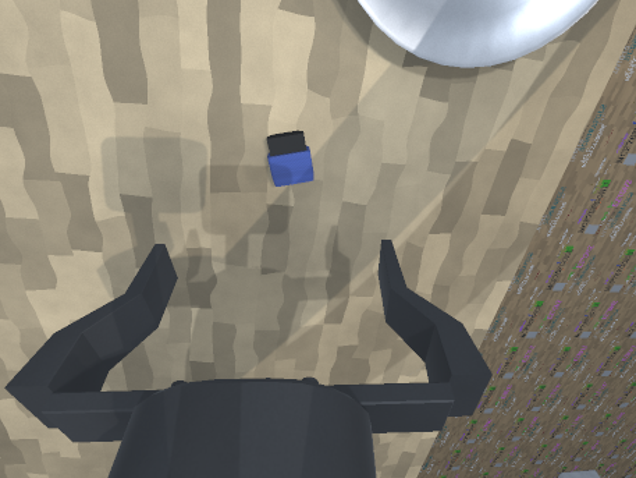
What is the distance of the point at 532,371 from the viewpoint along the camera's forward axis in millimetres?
1861

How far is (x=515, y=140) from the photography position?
24.9 cm

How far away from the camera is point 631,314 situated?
66.65 inches

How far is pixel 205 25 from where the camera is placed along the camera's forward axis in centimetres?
19.5

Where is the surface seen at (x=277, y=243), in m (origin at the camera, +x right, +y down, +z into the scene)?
(-0.029, 0.002, 0.280)

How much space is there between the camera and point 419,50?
0.193 m

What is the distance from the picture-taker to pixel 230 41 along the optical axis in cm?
20.1

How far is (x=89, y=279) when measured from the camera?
0.282 meters

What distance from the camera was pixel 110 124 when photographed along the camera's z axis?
0.725 feet

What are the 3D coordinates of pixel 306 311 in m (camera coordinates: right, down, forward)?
(-0.009, 0.059, 0.322)
